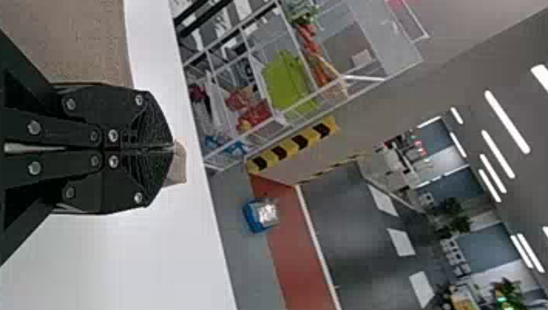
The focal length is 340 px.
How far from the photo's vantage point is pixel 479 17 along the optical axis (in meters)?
2.04

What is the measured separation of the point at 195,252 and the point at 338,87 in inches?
53.23

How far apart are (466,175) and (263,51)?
12.07 meters

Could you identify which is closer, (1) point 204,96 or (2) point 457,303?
(1) point 204,96

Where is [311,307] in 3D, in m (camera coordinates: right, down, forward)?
(0.291, 1.197, 2.640)

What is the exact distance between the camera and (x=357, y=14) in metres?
1.97

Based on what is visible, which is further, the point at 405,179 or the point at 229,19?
the point at 405,179

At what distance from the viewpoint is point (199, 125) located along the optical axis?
7.150 ft

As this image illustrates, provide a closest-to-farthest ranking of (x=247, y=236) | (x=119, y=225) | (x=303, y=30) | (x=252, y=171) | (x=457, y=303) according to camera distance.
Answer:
(x=119, y=225) → (x=303, y=30) → (x=247, y=236) → (x=252, y=171) → (x=457, y=303)

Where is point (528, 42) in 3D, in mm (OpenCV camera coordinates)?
(1693, -750, 2137)

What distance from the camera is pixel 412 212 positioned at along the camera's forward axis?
35.118 feet

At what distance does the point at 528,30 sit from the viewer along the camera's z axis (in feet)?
6.61

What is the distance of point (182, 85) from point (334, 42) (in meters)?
2.00

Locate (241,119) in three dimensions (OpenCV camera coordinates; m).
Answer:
(-0.193, -0.214, 2.013)

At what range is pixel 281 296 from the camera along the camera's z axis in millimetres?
2319

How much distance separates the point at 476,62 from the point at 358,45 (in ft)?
2.63

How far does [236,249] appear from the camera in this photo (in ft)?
7.01

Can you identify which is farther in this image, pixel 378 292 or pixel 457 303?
pixel 457 303

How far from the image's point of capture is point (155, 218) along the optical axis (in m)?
0.59

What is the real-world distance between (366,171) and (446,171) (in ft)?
21.98

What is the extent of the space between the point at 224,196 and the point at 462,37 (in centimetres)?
185.2

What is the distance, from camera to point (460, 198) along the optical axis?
12.03m

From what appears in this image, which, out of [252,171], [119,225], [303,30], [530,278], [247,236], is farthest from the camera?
[530,278]
